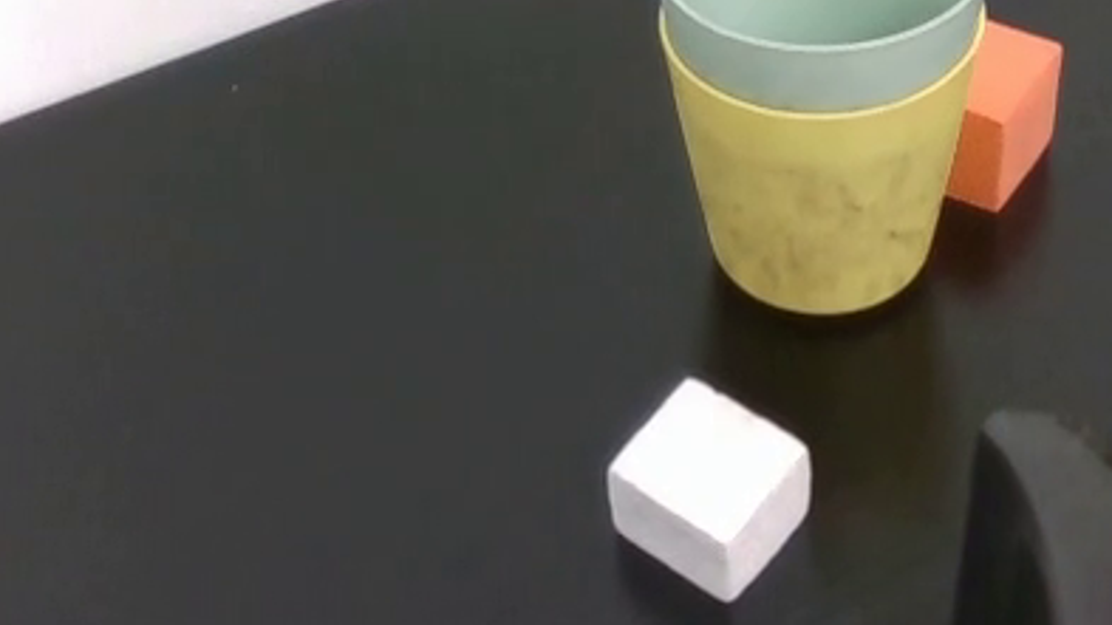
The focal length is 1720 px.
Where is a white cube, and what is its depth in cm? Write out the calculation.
Pixel: (708, 485)
Endpoints: (632, 436), (787, 539)
Size in the image = √((787 − 632)² + (539 − 436)²) = 186 px
Real size ≈ 4.4 cm
Depth = focal length × real size / size in the image = 1720 × 4.4 / 186 = 40.7 cm
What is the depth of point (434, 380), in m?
0.476
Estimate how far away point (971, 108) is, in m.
0.471
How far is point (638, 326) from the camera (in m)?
0.480
